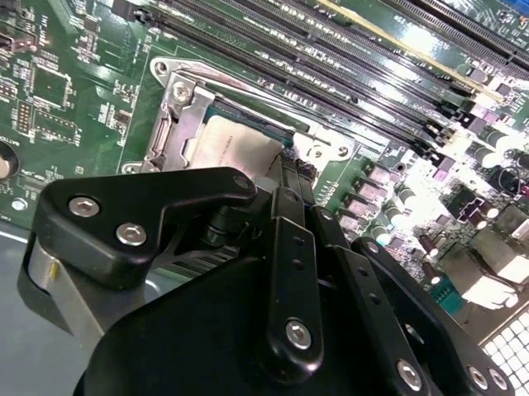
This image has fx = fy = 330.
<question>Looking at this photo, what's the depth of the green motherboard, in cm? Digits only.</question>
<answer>14.6</answer>
